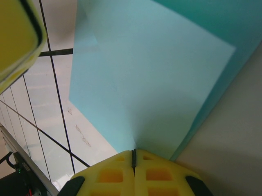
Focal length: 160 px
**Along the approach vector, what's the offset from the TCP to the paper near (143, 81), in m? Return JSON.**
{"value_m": 0.006}

